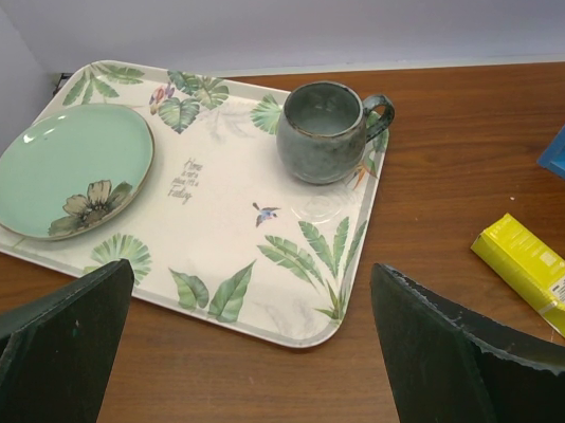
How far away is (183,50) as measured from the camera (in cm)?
58.7

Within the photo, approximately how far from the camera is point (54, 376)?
0.308 ft

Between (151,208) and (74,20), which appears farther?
(74,20)

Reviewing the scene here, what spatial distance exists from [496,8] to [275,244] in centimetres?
42.0

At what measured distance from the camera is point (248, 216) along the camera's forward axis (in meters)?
0.453

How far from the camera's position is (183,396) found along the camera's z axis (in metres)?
0.367

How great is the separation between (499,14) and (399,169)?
0.258 m

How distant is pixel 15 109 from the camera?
1.817ft

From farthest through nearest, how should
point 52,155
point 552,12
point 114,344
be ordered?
point 552,12 > point 52,155 > point 114,344

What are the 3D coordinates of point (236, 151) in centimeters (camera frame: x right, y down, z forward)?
(-5.6, -7.3, 50.0)

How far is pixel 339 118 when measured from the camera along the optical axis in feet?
1.448

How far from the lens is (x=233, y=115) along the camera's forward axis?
1.749ft

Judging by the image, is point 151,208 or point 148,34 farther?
point 148,34

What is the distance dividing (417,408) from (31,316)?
0.095m

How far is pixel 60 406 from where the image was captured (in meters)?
0.097

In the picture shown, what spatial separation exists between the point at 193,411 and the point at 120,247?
185mm

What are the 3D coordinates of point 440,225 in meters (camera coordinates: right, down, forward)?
(0.169, 0.015, 0.444)

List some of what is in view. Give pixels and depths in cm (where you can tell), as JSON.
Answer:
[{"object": "green plate", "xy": [72, 168], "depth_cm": 48.8}, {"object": "grey-green mug", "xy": [322, 129]}, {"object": "floral tray", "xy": [234, 234], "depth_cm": 44.2}]
